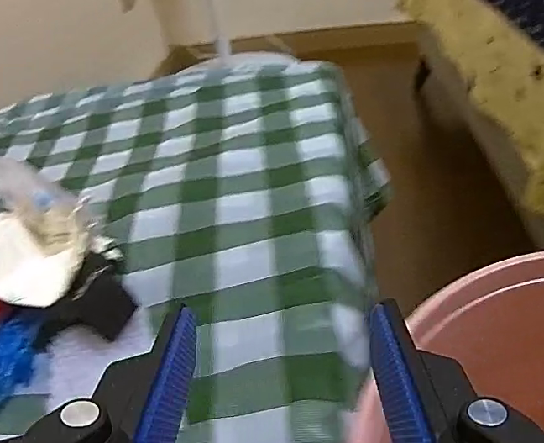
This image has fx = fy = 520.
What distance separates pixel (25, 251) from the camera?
The camera is 29.0cm from pixel (25, 251).
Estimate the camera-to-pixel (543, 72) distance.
It's roughly 46.6cm from the lens.
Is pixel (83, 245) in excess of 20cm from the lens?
Yes.
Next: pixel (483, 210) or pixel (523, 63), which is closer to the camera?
I'd say pixel (523, 63).
